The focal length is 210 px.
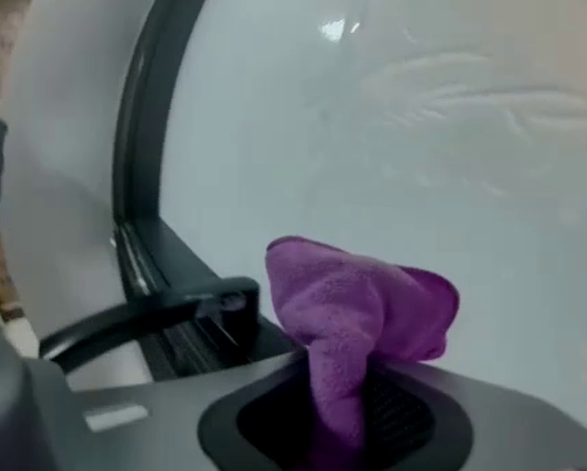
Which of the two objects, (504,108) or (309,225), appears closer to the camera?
(504,108)

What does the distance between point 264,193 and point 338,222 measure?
90mm

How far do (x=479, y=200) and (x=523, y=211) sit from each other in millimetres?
25

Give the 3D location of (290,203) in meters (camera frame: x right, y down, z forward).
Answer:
(-0.003, -0.029, 0.185)

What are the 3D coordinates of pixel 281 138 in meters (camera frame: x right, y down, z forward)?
(-0.014, -0.091, 0.190)

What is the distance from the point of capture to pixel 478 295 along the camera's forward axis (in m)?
0.086

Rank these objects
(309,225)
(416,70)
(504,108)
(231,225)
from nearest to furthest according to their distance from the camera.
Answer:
(504,108)
(416,70)
(309,225)
(231,225)

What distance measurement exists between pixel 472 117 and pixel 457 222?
0.063 metres

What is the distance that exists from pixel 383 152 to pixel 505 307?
124mm

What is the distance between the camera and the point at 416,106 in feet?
0.342

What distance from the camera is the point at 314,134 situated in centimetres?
16.4

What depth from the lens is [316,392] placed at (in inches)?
2.85

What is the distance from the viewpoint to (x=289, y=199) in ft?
0.611

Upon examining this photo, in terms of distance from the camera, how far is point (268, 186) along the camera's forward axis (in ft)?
0.669

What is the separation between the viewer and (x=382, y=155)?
0.124 metres

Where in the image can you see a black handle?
(163, 306)

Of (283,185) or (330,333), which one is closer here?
(330,333)

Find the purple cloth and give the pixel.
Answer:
[360,306]

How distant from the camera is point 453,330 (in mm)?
95
